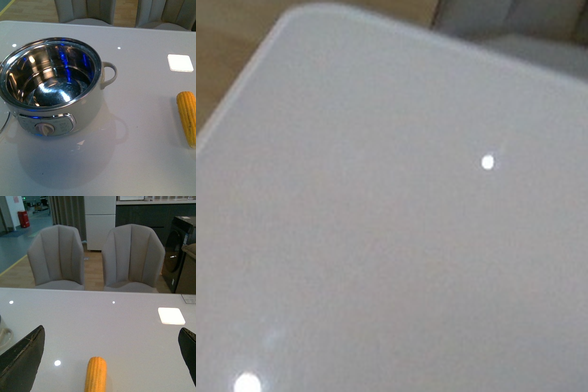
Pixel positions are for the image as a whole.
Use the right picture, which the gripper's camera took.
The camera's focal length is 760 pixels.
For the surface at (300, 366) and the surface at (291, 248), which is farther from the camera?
surface at (291, 248)
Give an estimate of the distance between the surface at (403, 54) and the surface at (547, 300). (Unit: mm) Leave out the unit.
251
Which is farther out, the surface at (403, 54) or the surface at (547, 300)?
surface at (403, 54)
